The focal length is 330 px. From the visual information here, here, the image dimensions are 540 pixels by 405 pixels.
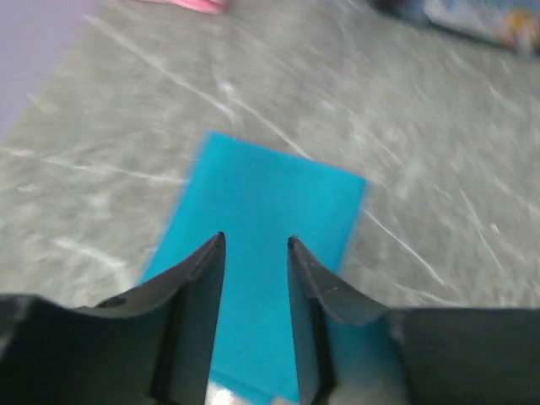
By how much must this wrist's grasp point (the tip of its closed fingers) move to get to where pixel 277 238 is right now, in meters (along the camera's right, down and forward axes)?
(0.015, 0.019, 0.214)

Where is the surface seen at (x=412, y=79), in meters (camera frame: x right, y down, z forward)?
(0.180, -0.157, 0.411)

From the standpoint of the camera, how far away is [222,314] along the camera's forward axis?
349 millimetres

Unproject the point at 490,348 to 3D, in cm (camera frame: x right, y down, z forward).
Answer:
(2.1, 1.4, 3.1)

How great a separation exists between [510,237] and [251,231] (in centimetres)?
27.4

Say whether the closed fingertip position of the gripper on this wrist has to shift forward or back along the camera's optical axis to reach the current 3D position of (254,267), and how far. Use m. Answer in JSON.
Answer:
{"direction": "forward", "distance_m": 0.208}

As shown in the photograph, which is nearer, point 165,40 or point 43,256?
point 43,256

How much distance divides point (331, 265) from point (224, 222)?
12.7cm

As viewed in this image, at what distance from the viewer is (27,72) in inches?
18.40

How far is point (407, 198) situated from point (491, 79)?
190mm

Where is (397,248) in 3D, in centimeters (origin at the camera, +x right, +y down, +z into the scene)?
(13.8, 4.7, 35.3)

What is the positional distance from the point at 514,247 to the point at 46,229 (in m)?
0.536

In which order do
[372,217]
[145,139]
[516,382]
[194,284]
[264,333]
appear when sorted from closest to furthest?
[516,382]
[194,284]
[264,333]
[372,217]
[145,139]

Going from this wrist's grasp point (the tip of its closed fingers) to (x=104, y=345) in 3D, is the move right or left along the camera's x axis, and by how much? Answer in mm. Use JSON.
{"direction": "left", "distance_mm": 18}

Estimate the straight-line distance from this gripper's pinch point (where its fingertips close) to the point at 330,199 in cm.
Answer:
23.5

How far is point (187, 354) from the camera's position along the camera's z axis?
0.286 ft

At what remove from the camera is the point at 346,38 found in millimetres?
442

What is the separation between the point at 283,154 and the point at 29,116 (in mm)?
370

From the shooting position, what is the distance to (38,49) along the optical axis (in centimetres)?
46.9

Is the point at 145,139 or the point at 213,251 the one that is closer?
the point at 213,251

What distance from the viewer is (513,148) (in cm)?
37.1

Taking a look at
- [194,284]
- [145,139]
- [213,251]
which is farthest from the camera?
[145,139]

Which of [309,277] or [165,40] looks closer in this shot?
[309,277]

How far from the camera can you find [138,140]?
431 mm

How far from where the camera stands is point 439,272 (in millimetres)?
341

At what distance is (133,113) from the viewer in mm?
444

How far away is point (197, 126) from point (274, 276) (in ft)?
0.712
